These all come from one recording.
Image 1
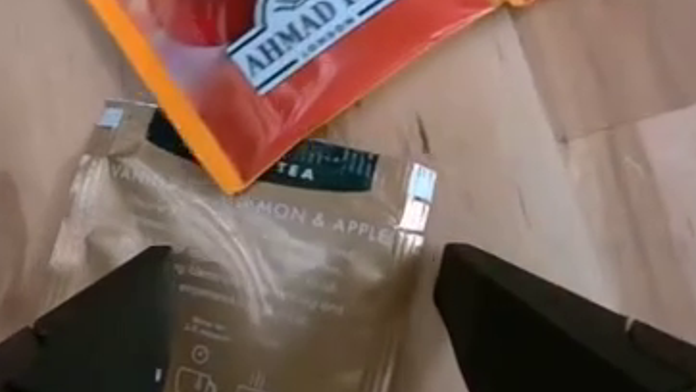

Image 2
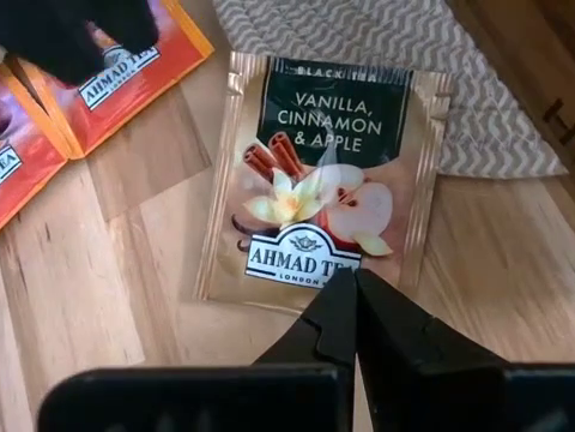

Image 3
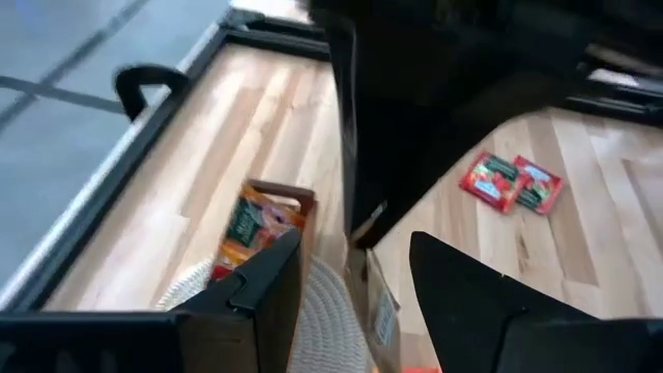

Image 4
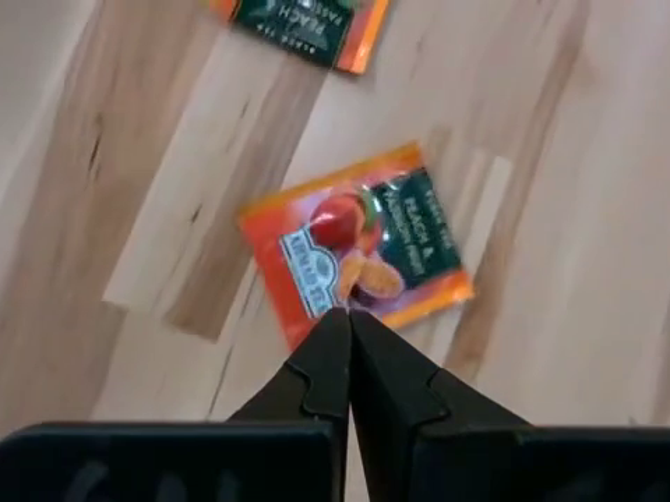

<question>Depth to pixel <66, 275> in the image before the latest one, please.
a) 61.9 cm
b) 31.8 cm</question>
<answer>b) 31.8 cm</answer>
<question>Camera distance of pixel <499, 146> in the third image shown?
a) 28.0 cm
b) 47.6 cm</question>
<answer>b) 47.6 cm</answer>
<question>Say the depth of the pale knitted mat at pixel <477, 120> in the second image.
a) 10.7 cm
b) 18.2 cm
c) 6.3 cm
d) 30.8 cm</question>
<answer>a) 10.7 cm</answer>
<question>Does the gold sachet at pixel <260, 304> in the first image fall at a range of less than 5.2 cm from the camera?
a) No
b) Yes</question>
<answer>a) No</answer>
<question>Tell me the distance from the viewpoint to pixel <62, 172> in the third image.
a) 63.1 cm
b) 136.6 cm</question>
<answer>b) 136.6 cm</answer>
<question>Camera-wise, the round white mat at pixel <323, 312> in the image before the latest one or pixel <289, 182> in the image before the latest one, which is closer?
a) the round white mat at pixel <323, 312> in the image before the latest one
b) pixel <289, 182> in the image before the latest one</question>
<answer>a) the round white mat at pixel <323, 312> in the image before the latest one</answer>
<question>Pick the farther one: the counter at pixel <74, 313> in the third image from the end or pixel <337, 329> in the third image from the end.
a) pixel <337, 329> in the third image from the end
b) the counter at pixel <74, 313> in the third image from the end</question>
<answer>b) the counter at pixel <74, 313> in the third image from the end</answer>
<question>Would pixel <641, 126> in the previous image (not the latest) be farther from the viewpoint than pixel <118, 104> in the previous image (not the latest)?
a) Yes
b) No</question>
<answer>b) No</answer>
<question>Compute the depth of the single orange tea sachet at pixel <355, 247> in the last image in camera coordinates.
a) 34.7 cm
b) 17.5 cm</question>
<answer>b) 17.5 cm</answer>
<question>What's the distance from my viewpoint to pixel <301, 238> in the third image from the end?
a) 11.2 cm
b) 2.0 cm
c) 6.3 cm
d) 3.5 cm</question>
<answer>a) 11.2 cm</answer>
